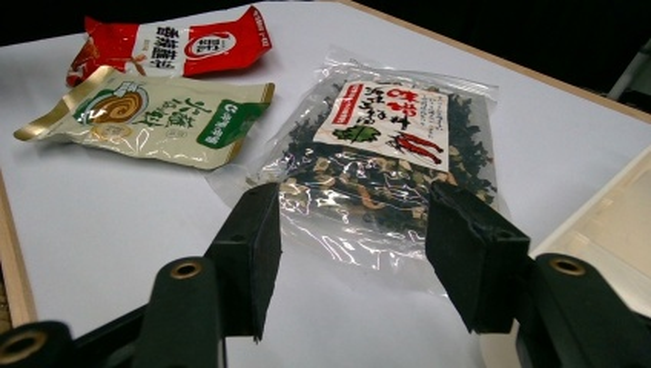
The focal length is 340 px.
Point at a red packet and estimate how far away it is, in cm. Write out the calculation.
Location: (161, 49)
Endpoints: (79, 52), (267, 34)
Size in the image = √((267 - 79)² + (52 - 34)²) = 189 px
Physical size ≈ 20.4 cm
Distance = focal length · physical size / size in the image = 340 · 20.4 / 189 = 36.7 cm
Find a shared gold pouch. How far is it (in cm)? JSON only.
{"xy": [177, 120], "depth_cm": 28.7}
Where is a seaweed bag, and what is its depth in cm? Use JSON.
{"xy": [386, 132], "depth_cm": 26.1}
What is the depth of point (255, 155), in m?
0.275
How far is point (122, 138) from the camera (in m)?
0.267
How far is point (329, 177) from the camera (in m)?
0.226
